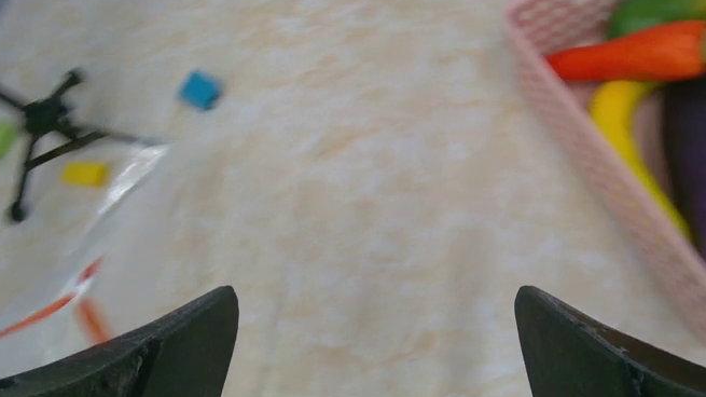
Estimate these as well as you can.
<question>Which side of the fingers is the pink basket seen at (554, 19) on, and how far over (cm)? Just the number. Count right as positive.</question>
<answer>+14.0</answer>
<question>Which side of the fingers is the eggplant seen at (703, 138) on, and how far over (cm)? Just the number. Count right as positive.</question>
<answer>+22.1</answer>
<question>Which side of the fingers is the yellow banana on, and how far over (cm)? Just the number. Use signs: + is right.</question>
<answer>+18.6</answer>
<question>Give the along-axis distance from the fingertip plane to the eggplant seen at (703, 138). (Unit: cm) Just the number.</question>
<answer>17.2</answer>
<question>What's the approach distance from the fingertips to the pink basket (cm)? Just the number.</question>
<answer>29.5</answer>
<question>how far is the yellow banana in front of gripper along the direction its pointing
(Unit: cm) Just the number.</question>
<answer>23.3</answer>
